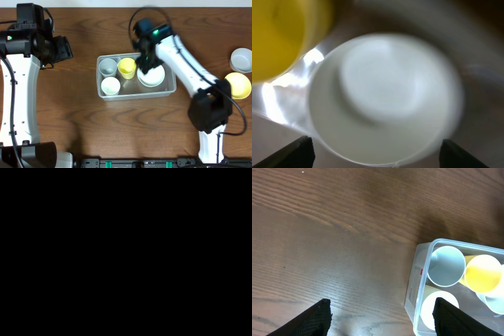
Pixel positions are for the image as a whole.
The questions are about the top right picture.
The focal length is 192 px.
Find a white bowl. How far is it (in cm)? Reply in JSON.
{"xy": [385, 96], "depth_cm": 20.3}
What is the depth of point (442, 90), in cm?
20.2
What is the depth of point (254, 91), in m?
0.20
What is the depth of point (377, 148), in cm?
22.8
